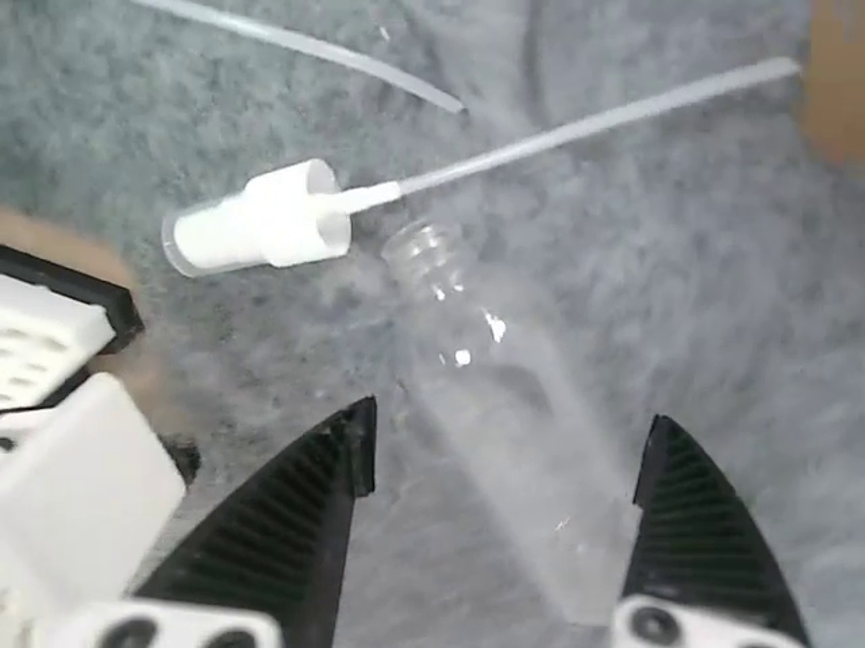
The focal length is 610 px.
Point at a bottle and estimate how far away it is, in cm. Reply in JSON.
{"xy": [484, 371], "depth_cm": 18.2}
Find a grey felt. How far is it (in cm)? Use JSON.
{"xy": [692, 236], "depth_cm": 16.1}
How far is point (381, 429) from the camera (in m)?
0.19
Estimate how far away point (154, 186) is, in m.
0.16
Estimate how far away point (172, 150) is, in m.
0.16
